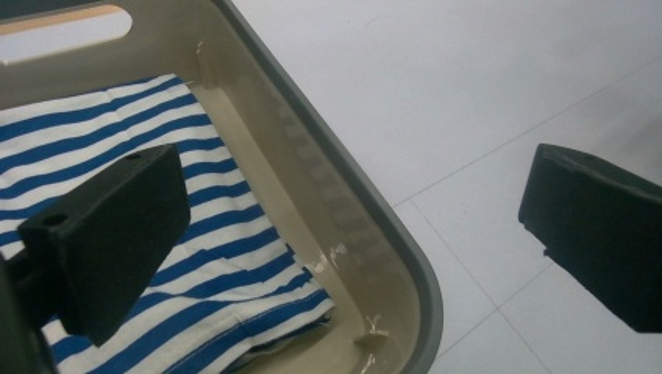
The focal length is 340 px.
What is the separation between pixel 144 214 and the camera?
0.072 m

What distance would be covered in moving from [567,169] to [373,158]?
0.633 feet

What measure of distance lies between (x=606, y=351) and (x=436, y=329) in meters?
0.170

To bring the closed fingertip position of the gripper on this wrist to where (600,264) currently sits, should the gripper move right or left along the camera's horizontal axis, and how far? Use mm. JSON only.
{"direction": "right", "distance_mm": 52}

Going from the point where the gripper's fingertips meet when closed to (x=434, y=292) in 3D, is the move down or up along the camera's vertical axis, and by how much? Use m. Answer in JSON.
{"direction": "down", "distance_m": 0.043}

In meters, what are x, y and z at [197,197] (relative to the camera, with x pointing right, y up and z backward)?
(-0.078, -0.006, -0.198)

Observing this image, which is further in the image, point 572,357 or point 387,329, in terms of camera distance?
point 572,357

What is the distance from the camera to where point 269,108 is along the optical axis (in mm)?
205

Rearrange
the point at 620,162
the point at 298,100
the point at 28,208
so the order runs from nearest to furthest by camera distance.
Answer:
the point at 298,100 → the point at 28,208 → the point at 620,162

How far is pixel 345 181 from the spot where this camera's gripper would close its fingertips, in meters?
0.049

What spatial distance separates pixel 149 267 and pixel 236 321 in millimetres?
95

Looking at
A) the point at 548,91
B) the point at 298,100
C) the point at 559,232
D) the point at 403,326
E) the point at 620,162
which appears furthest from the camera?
the point at 548,91

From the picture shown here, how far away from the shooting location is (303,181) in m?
0.202

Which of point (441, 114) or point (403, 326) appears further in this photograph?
point (441, 114)

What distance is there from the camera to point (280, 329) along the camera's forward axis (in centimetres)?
16.1

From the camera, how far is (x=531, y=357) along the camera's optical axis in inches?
7.93

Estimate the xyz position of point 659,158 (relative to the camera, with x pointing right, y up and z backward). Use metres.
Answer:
(0.294, 0.026, -0.302)

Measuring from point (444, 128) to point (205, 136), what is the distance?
19.3 centimetres

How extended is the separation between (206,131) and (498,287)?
8.62 inches

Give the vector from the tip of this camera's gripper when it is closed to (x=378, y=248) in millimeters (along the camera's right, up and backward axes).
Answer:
(17, -32, -44)

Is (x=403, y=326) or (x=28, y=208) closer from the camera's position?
(x=403, y=326)

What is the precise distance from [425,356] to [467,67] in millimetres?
304

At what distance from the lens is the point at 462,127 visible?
0.295m

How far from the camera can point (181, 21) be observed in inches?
9.24

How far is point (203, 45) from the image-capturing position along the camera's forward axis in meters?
0.251

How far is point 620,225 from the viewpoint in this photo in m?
0.066

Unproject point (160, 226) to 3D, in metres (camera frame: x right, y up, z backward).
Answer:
(-0.039, -0.009, -0.077)
